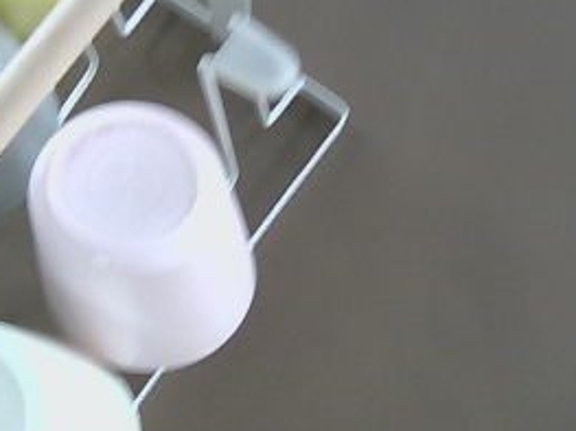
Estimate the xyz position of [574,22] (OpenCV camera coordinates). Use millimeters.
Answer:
(138, -92, 497)

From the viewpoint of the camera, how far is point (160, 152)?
0.299 metres

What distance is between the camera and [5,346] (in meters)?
0.277

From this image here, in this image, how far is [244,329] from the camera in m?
0.455

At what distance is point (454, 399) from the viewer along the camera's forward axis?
0.455 m

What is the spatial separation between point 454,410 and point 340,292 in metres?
0.074

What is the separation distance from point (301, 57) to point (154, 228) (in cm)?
20.9

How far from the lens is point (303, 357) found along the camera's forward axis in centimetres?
45.4

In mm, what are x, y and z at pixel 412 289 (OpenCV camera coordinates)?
(57, 34, 464)

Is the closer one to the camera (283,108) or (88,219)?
(88,219)

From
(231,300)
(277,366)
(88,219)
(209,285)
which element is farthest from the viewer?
(277,366)

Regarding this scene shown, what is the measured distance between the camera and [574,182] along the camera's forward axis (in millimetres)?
480

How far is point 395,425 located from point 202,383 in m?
0.088

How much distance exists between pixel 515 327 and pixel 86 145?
0.243 meters

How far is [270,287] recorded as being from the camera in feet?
1.508

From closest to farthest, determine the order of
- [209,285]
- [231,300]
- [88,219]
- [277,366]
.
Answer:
[88,219]
[209,285]
[231,300]
[277,366]

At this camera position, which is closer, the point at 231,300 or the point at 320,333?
the point at 231,300

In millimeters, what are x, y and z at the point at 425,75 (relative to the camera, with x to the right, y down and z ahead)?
(65, -66, 487)

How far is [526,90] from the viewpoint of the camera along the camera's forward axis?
488mm

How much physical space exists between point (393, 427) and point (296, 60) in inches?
6.94

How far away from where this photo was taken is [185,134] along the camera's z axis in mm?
303

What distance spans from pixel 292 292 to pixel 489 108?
0.422 feet
